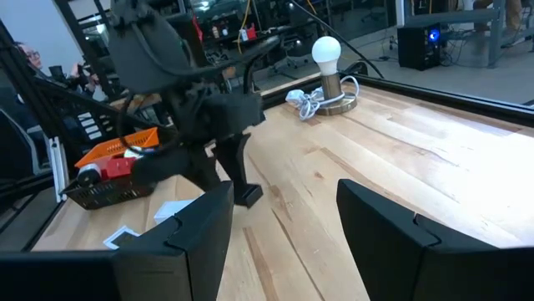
The white bulb at [327, 47] is roughly 0.06 m across.
In the real world, the longest dimension of the white bulb at [327, 47] is about 0.08 m.
The distance between the lens and the orange tray at [143, 139] is 0.62 m.
The z-distance from the camera to the white bulb at [327, 47] is 0.57 m.
